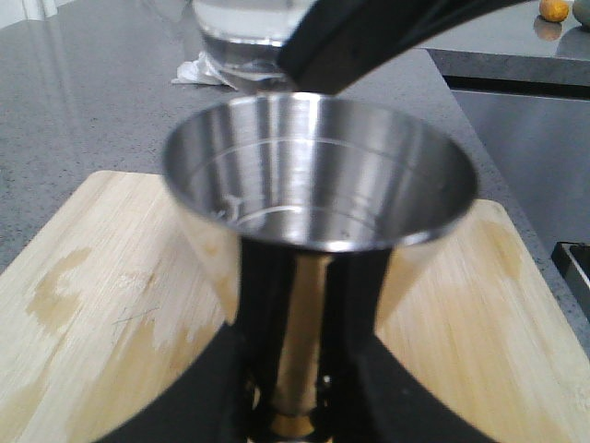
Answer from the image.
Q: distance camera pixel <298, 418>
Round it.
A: about 8cm
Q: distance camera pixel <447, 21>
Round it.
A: about 10cm
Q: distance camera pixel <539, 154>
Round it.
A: about 76cm
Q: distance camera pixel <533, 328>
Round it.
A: about 21cm
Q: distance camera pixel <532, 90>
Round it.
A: about 71cm
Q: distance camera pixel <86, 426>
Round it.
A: about 16cm
